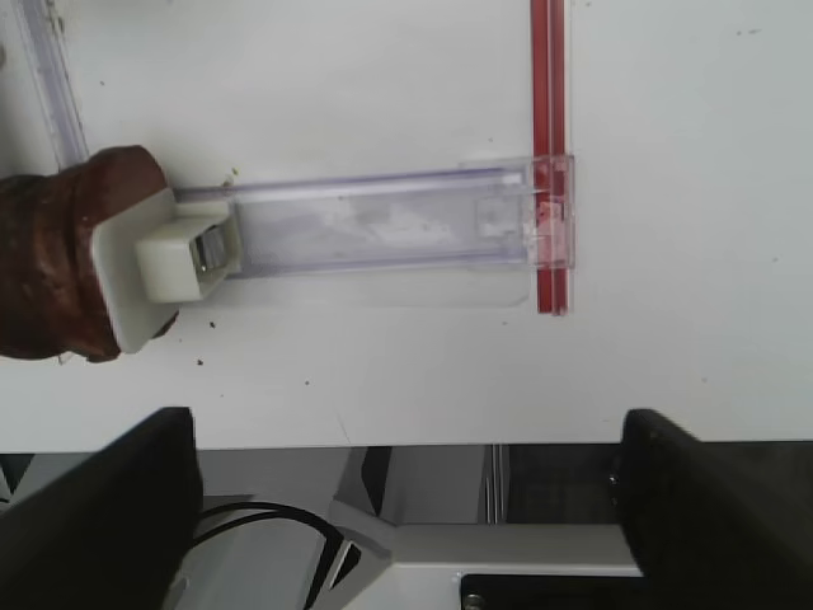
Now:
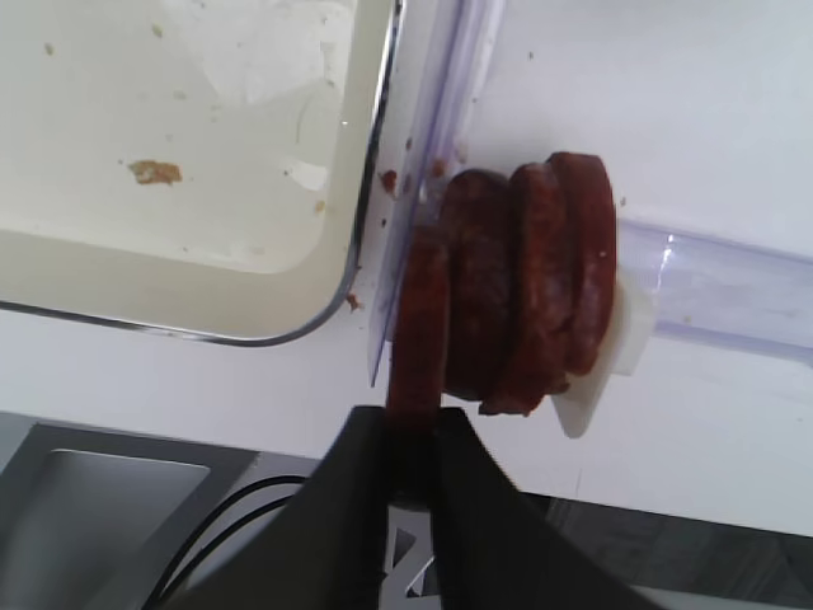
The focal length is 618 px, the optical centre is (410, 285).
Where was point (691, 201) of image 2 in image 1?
[281, 155]
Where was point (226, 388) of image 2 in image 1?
[30, 401]
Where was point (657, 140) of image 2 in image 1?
[226, 115]
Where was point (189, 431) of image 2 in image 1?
[22, 443]
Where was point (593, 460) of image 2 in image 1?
[341, 403]
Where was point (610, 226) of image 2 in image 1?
[84, 183]
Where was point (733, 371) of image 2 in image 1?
[408, 291]
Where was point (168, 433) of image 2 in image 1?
[10, 448]
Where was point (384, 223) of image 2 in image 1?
hidden
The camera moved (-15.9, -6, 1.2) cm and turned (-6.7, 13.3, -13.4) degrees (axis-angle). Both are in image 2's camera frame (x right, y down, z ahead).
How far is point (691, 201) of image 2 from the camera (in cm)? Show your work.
In image 1: (281, 155)
Lens distortion: small
Corrected for the turn = (281, 155) rotated by (6.7, -13.3, 13.4) degrees = (162, 17)
Parallax in x = 162 - 691 = -529 px
Pixels from centre = 162 - 410 = -248 px
Depth = (focal length * move right - pixels from centre * move ahead) / parallax = (618 * (-15.9) - (-248) * 1.2) / (-529) = (-9826.2 - (-297.6)) / (-529) = -9528.6 / (-529) = 18.0 cm
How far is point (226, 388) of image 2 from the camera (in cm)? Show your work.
In image 1: (30, 401)
Lens distortion: small
Corrected for the turn = (30, 401) rotated by (6.7, -13.3, 13.4) degrees = (-213, 216)
Parallax in x = -213 - 226 = -439 px
Pixels from centre = -213 - 410 = -623 px
Depth = (focal length * move right - pixels from centre * move ahead) / parallax = (618 * (-15.9) - (-623) * 1.2) / (-439) = (-9826.2 - (-747.6)) / (-439) = -9078.6 / (-439) = 20.7 cm
